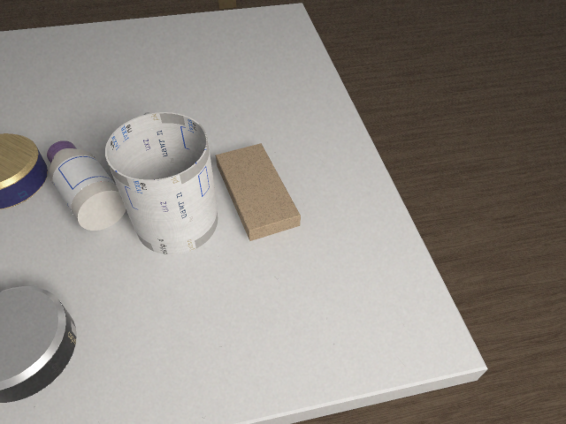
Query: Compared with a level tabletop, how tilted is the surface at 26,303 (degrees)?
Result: 0
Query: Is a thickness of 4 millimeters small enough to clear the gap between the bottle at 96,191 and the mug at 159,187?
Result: Yes.
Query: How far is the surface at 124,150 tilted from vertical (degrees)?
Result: 0
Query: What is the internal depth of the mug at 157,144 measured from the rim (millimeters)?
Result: 98
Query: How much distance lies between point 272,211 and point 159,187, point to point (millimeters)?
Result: 125
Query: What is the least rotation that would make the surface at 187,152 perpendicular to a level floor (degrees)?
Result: 0
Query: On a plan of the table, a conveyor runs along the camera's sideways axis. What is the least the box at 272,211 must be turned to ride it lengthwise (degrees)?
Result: 68
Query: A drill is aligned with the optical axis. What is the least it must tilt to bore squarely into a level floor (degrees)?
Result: 39
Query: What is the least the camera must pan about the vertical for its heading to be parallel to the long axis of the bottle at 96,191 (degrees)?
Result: 40
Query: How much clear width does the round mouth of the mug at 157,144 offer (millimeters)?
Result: 81
